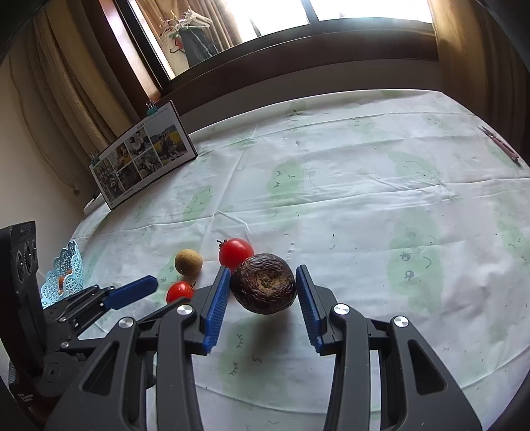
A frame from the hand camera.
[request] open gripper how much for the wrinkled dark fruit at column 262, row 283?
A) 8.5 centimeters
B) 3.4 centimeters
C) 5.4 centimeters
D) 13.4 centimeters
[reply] B) 3.4 centimeters
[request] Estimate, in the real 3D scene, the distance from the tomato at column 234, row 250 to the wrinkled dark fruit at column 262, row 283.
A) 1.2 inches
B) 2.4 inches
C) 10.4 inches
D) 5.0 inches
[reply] B) 2.4 inches
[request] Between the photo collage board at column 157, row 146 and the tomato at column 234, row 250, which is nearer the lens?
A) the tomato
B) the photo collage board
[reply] A) the tomato
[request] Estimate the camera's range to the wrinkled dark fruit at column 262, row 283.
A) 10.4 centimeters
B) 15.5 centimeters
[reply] A) 10.4 centimeters
